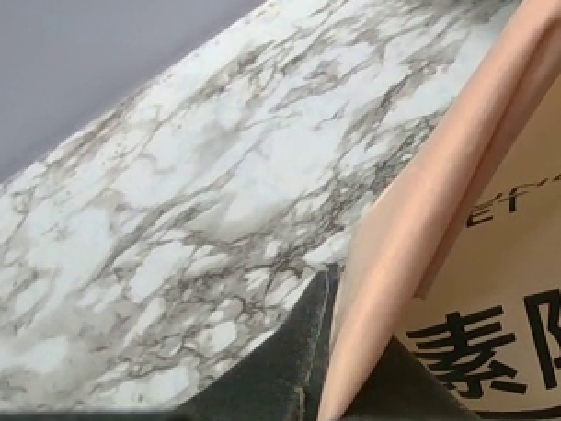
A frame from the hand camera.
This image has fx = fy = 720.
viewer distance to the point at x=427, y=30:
0.571 metres
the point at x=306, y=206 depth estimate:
0.514 metres
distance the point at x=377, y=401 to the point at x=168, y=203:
0.527 metres
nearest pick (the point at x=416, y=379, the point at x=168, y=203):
The point at x=416, y=379
